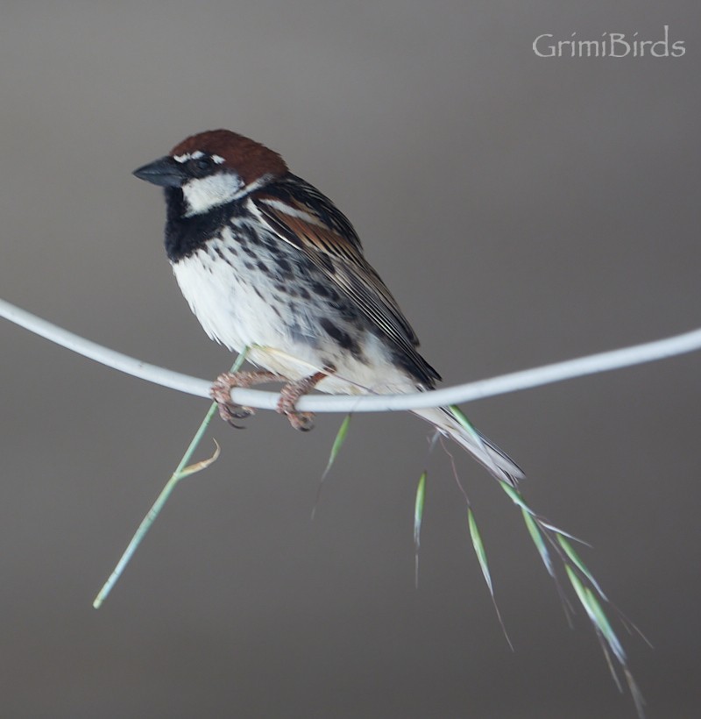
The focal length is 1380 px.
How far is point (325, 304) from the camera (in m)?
0.39
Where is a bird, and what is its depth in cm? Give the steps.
Location: (291, 288)
Edges: (165, 156), (512, 485)
Span in pixels = √((512 − 165)² + (485 − 156)²) = 478 px
Actual span ≈ 13.3 cm
Depth = focal length × actual span ÷ span in pixels = 1380 × 13.3 ÷ 478 = 38.4 cm
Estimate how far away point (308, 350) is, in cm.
38.3
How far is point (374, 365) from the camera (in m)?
0.39
